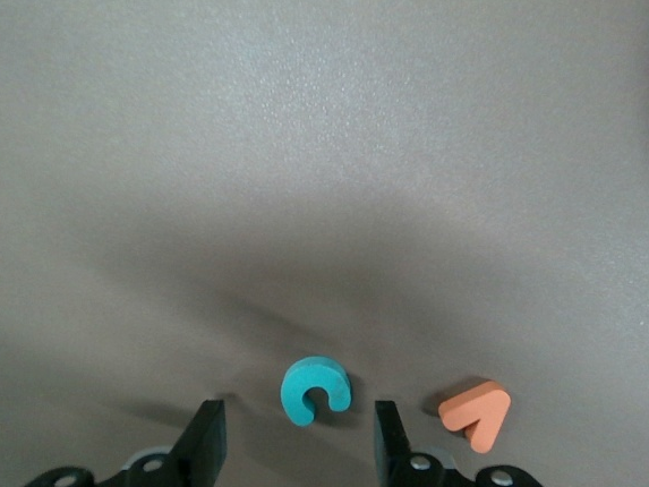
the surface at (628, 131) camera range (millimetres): 149
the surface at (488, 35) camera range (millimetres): 143
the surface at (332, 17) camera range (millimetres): 142
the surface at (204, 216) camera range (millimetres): 151
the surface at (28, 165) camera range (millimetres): 147
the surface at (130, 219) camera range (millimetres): 150
